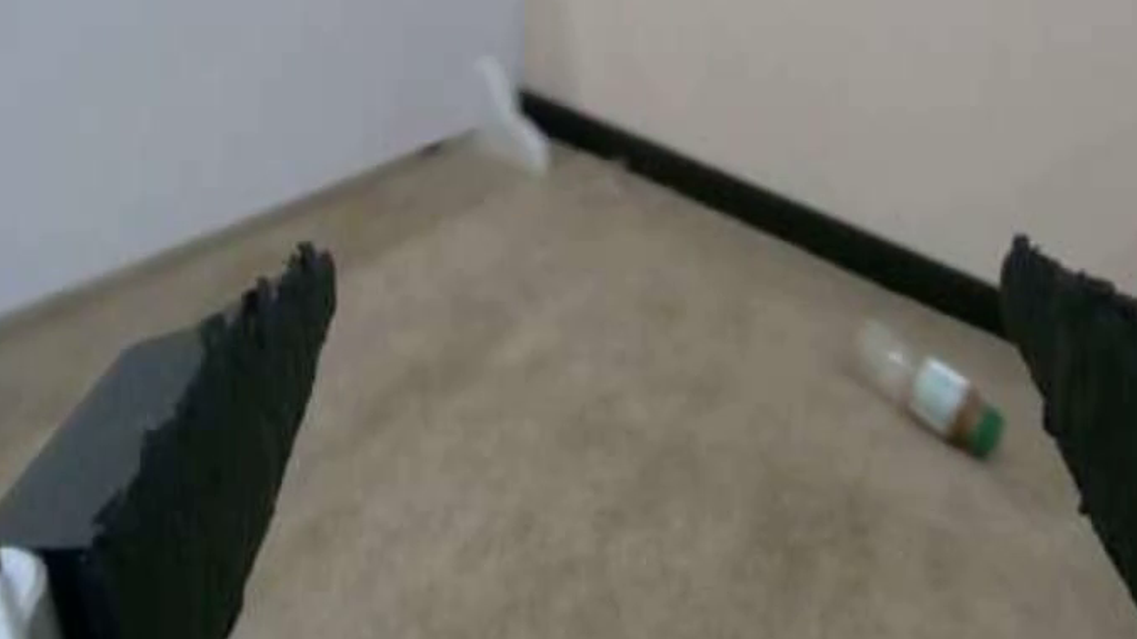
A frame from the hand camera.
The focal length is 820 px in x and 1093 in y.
(1) How big is the small green-capped bottle at (933, 391) along its longest side in centimeters? Leave out the unit.
Solution: 19
(2) camera to the small green-capped bottle at (933, 391) distance pls
In centimeters, please. Leave out the unit.
Solution: 87
